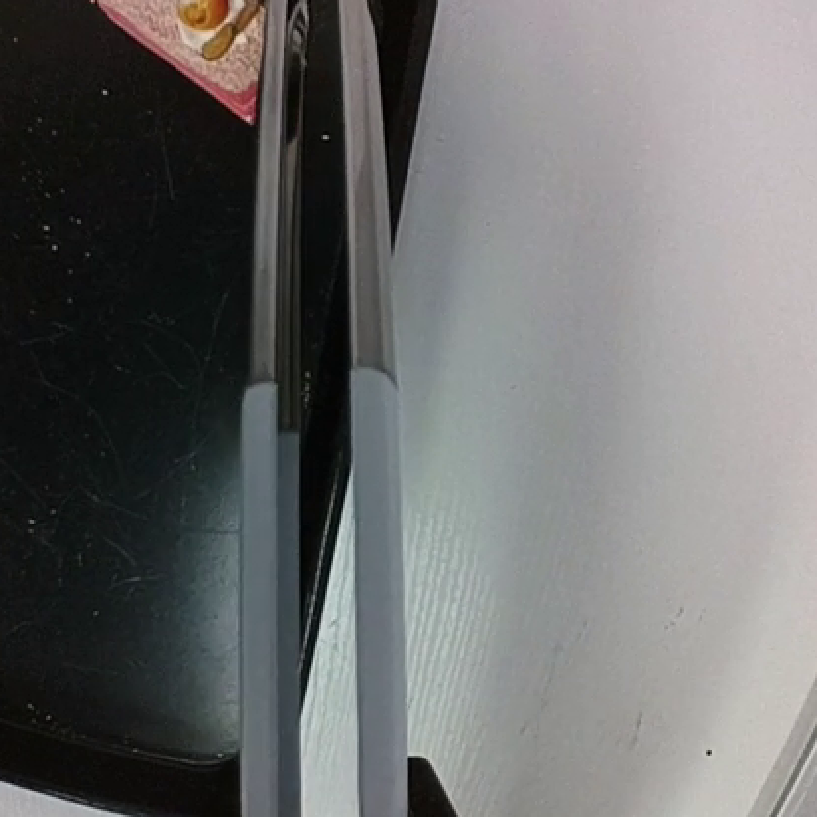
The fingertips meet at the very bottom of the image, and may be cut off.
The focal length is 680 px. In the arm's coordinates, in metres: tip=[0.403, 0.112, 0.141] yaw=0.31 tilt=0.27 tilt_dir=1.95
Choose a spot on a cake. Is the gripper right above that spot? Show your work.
Cake: pixel (205, 24)
Spot straight below the gripper: (334, 536)
Gap right in the picture ≈ -0.033 m
Gap up in the picture ≈ 0.151 m
Picture right, in the arm's axes = (cos(yaw), sin(yaw)) = (cos(0.31), sin(0.31)) = (0.952, 0.305)
Picture up, in the arm's axes = (-sin(yaw), cos(yaw)) = (-0.305, 0.952)
Move = gap right · picture right + gap up · picture up = -0.033 · (0.952, 0.305) + 0.151 · (-0.305, 0.952) = (-0.077, 0.134) m
New position = tip + move = (0.403, 0.112) + (-0.077, 0.134) = (0.326, 0.246) m
Distance to move = √((-0.077)² + 0.134²) = 0.155 m
Lined up (within 0.02 m)? 0.155 ≥ 0.02, so no
